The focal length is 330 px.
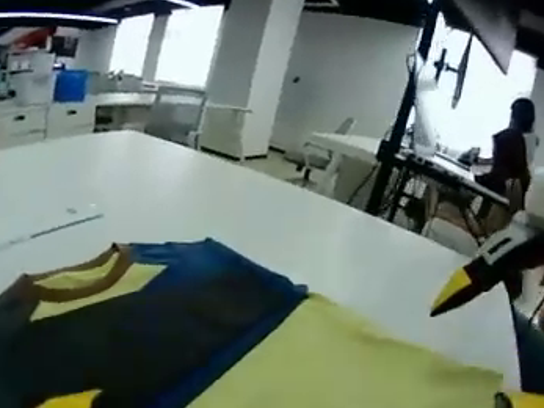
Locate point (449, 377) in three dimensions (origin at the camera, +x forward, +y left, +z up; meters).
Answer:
(0.248, -0.166, -0.157)

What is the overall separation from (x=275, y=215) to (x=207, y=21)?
6.140 metres

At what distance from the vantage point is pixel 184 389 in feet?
0.647

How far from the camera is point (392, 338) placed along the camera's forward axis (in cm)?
29.8

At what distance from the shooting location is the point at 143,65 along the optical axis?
20.239 ft

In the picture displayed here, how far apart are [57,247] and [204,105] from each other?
8.247ft

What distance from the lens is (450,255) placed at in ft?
1.861

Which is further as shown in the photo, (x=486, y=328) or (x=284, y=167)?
(x=284, y=167)

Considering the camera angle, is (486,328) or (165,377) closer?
(165,377)

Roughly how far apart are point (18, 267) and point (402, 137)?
87.9 cm

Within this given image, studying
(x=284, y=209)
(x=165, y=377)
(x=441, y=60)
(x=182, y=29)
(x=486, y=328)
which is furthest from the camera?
(x=182, y=29)

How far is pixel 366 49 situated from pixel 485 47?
4392 mm

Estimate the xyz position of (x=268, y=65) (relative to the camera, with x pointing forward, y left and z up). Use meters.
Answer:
(4.288, 0.070, 1.913)

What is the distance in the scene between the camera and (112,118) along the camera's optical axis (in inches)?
119.84

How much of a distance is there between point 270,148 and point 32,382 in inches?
210.60

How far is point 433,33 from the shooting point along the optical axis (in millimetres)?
752

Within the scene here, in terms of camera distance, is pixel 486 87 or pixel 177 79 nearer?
pixel 486 87

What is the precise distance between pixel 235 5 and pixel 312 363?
4.957 metres

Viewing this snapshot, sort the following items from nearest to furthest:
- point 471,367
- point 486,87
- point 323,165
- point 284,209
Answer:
1. point 471,367
2. point 284,209
3. point 323,165
4. point 486,87

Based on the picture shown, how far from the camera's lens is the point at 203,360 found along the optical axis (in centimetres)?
22.8

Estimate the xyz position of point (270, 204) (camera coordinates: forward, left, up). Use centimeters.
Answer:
(61.0, 0.3, -0.1)

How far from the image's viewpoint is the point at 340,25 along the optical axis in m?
4.691

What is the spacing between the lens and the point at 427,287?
0.422 metres
